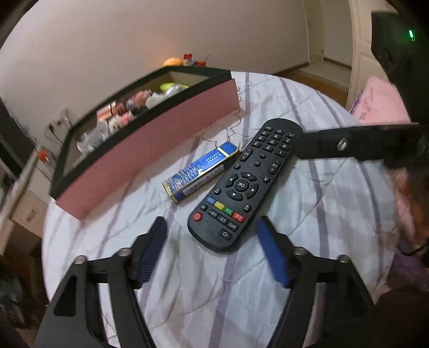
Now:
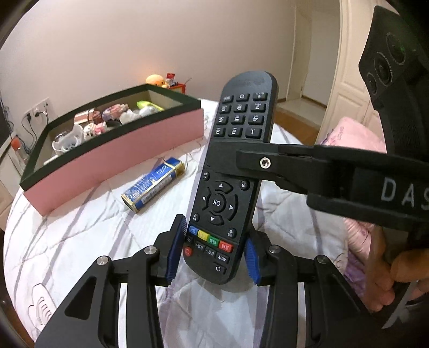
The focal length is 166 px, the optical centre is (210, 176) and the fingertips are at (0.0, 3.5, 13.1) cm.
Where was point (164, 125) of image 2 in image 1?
[195, 103]
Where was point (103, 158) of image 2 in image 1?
[134, 148]
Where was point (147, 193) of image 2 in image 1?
[191, 184]
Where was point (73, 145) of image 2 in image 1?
[100, 141]
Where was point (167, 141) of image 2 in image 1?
[202, 118]
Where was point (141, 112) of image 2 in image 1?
[167, 93]
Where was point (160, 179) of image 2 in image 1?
[209, 168]
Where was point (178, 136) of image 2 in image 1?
[213, 111]
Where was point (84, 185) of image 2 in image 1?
[118, 180]
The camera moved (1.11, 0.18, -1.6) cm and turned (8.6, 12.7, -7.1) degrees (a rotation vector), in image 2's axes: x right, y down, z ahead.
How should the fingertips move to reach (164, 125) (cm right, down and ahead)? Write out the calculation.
In image 1: (195, 103)
Lens distortion: small
Without the rotation = (195, 103) rotated by (-8.6, -12.7, 7.1) degrees = (166, 125)
Parallax in x = 166 - 164 = 2 px, too small to triangulate
Depth: about 20.5 cm
Right of the camera: about -6.1 cm
Down from the camera: about -6.6 cm
Offset = (right, down, depth) - fingertips = (-6.1, -6.6, 20.5) - (0.0, 3.5, 13.1) = (-6.1, -10.1, 7.4) cm
Would closing now pinch that exact spot? no
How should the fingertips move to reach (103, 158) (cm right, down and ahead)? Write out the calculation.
In image 1: (134, 148)
Lens distortion: too large to triangulate
Depth: about 17.0 cm
Right of the camera: about -13.0 cm
Down from the camera: about -2.1 cm
Offset = (right, down, depth) - fingertips = (-13.0, -2.1, 17.0) - (0.0, 3.5, 13.1) = (-13.0, -5.6, 3.9) cm
Would closing now pinch that exact spot? no
